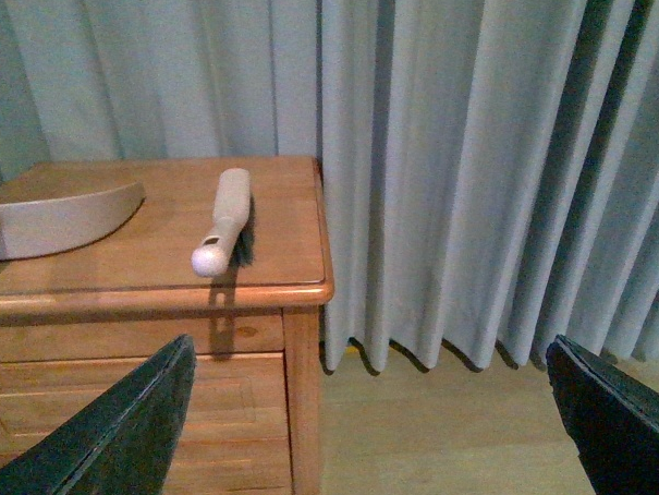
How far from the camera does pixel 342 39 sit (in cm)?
64.9

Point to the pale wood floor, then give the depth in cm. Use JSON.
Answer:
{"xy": [452, 422], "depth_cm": 89.3}

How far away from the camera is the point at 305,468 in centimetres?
60.9

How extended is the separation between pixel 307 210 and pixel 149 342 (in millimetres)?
253

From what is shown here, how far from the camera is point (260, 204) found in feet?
1.990

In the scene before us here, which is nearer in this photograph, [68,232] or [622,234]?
[68,232]

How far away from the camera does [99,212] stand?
514 mm

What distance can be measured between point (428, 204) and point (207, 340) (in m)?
0.509

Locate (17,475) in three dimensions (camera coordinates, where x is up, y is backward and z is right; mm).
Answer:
(-33, -61, -44)

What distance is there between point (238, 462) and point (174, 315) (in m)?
0.273

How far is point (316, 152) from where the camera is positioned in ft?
2.549

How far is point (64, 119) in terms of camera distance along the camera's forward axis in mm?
719

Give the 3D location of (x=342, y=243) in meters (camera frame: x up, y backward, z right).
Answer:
(0.007, -0.834, 0.025)

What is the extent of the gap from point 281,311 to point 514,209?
1.747 feet

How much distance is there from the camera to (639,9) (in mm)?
642

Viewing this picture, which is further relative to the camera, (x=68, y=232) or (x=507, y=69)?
(x=507, y=69)

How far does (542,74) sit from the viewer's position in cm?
68.7
